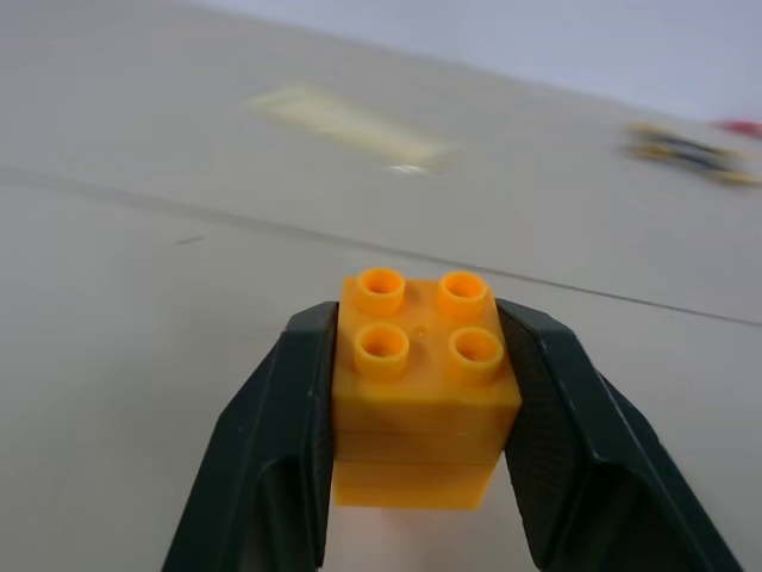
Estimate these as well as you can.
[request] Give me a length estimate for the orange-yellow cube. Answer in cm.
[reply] 5 centimetres.
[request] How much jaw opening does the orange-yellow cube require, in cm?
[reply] 3 centimetres.
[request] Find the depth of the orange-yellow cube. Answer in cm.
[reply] 8 centimetres.
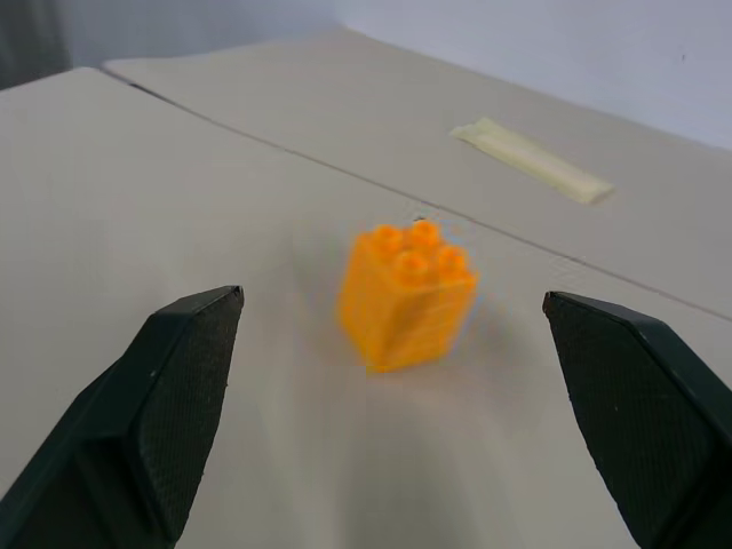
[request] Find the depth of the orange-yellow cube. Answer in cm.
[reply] 14 centimetres.
